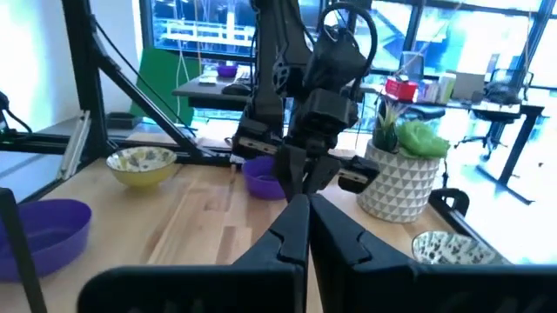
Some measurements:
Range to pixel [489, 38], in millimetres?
Close to 3394 mm.
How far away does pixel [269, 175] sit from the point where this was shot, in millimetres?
Pixel [269, 175] sits about 626 mm away.
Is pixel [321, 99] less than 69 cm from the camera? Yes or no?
yes
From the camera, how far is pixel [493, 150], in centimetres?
354.4 cm.
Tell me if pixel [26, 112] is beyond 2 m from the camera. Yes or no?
yes
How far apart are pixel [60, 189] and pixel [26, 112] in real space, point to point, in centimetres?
About 284.3 cm.
